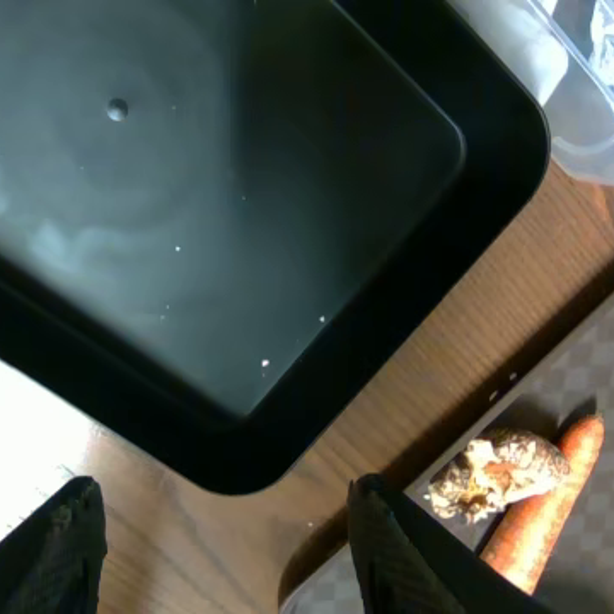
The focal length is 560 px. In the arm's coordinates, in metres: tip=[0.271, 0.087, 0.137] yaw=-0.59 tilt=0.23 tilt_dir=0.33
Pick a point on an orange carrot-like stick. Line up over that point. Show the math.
Orange carrot-like stick: pixel (517, 551)
Spot straight below the gripper: (176, 295)
Gap right in the picture ≈ 0.167 m
Gap up in the picture ≈ -0.130 m
Picture right, in the arm's axes = (cos(yaw), sin(yaw)) = (cos(-0.59), sin(-0.59)) = (0.831, -0.556)
Picture up, in the arm's axes = (-sin(yaw), cos(yaw)) = (0.556, 0.831)
Move = gap right × picture right + gap up × picture up = 0.167 × (0.831, -0.556) + (-0.130) × (0.556, 0.831) = (0.066, -0.201) m
Goal = tip + move = (0.271, 0.087) + (0.066, -0.201) = (0.337, -0.114) m
Distance to move = √(0.066² + (-0.201)²) = 0.212 m
Lined up already (within 0.02 m)? 0.212 ≥ 0.02, so no
